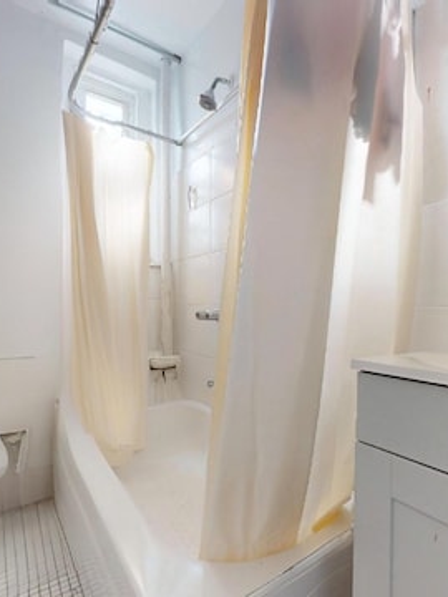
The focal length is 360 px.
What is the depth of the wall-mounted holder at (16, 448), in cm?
161.7
